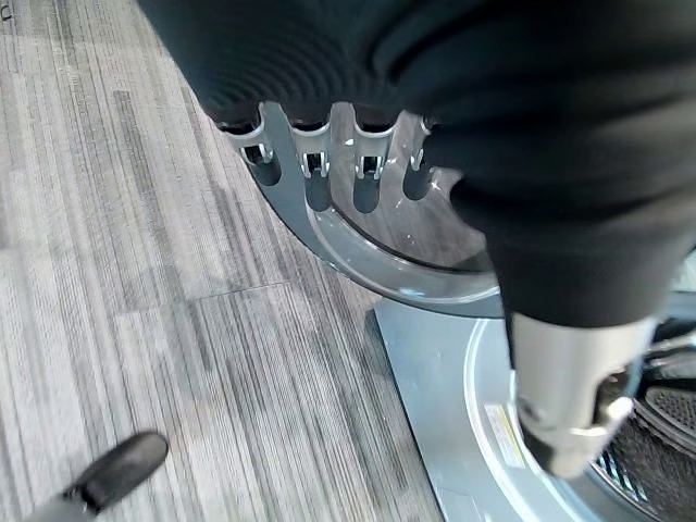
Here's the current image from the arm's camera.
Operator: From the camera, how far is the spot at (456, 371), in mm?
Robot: 546 millimetres.
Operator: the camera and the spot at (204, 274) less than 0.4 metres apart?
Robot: No.
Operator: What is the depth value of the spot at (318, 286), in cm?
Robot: 72.9 centimetres.
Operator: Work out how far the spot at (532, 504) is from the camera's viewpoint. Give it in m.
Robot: 0.456 metres.
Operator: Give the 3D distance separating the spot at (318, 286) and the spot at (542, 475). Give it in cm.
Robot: 49.4 centimetres.
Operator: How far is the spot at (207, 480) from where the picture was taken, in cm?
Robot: 54.2 centimetres.
